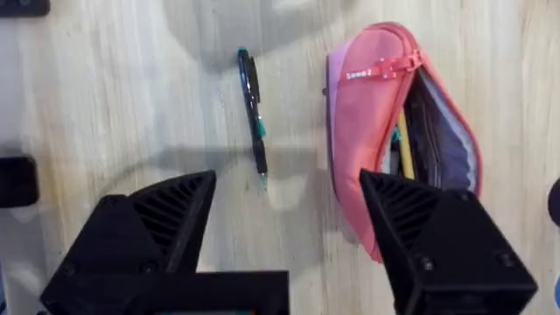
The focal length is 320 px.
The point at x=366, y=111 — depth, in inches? About 11.4 inches.
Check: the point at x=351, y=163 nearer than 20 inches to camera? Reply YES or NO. YES
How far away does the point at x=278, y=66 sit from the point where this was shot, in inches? It's about 13.4 inches away.
